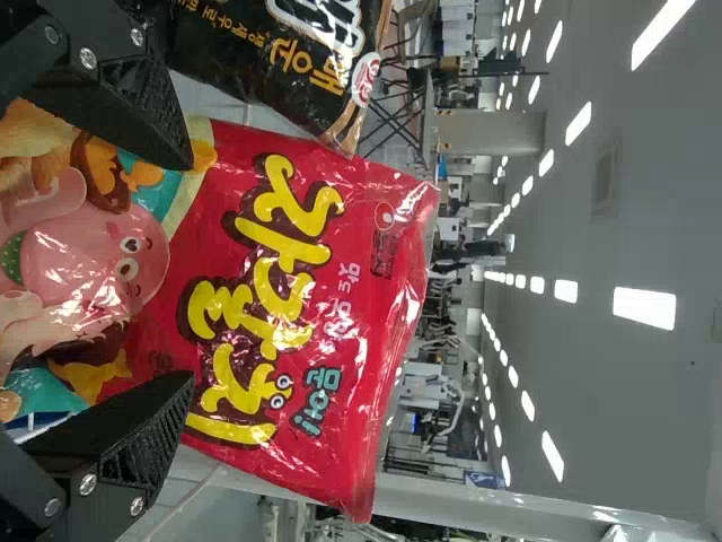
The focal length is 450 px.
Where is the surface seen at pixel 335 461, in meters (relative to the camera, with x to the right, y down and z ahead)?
(-0.014, 0.091, 0.208)

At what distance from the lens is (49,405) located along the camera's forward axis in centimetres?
18.6

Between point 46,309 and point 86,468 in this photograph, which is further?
point 46,309

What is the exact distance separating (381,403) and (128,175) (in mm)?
154

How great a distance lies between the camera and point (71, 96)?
0.117 metres

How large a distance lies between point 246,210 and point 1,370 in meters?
0.113

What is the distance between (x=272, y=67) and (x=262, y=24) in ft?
0.057

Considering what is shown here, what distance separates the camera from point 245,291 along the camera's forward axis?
0.626 feet

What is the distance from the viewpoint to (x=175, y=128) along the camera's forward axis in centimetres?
14.6

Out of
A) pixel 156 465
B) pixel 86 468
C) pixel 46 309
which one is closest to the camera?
pixel 86 468

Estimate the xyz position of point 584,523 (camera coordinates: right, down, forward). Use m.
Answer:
(0.107, 0.125, 0.216)

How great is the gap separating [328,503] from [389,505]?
4.0 cm

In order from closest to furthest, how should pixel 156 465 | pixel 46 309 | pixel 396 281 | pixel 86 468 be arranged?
1. pixel 86 468
2. pixel 156 465
3. pixel 46 309
4. pixel 396 281

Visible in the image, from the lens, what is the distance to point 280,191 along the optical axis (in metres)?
0.199

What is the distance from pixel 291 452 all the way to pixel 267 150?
137mm

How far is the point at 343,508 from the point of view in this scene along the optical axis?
21.2 centimetres

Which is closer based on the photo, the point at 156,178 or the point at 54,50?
the point at 54,50

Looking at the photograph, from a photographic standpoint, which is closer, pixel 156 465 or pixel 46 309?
pixel 156 465

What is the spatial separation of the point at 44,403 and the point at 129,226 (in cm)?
8.3

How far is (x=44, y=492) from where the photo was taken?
0.081 m

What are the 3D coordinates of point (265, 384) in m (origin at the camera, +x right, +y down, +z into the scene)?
(-0.044, 0.051, 0.194)

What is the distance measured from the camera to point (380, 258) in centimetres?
21.7

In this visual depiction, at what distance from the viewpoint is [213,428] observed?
0.622ft
